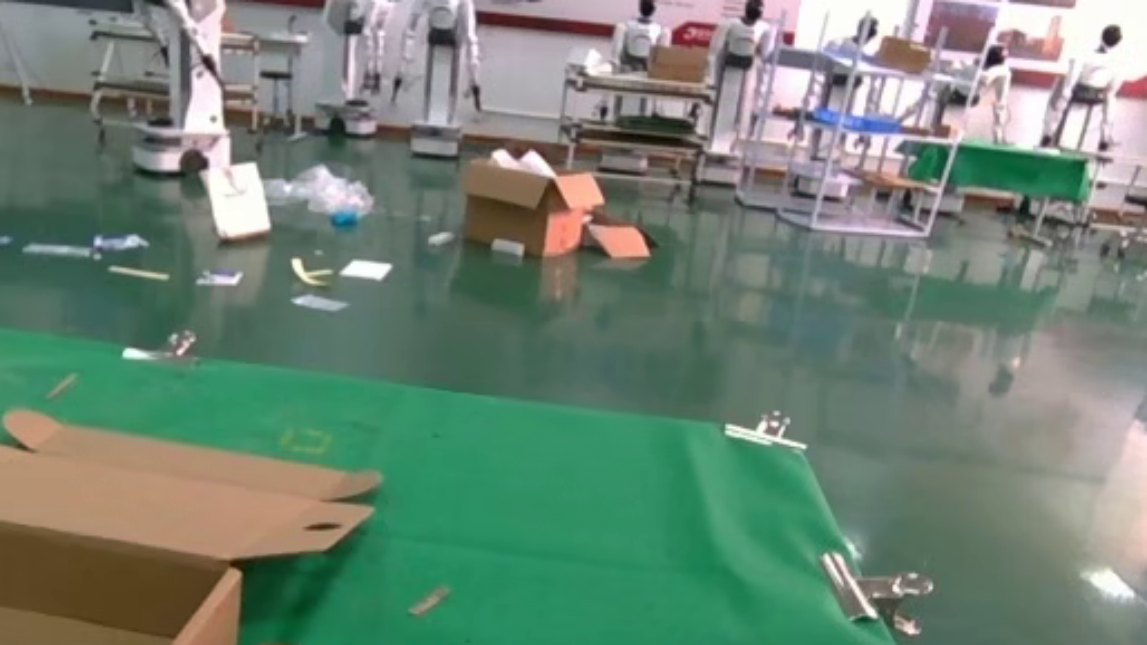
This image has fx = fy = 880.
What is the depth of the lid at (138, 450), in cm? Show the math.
Real span ≈ 29.2 cm
Edge pixels: (5, 427), (368, 491)
Span in the image = sqrt((368 - 5)^2 + (491 - 427)^2) = 369 px
Distance = focal length * real span / span in the image = 880 * 29.2 / 369 = 69.6 cm
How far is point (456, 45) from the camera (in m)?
6.962
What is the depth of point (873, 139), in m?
6.736
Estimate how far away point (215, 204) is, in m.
4.191
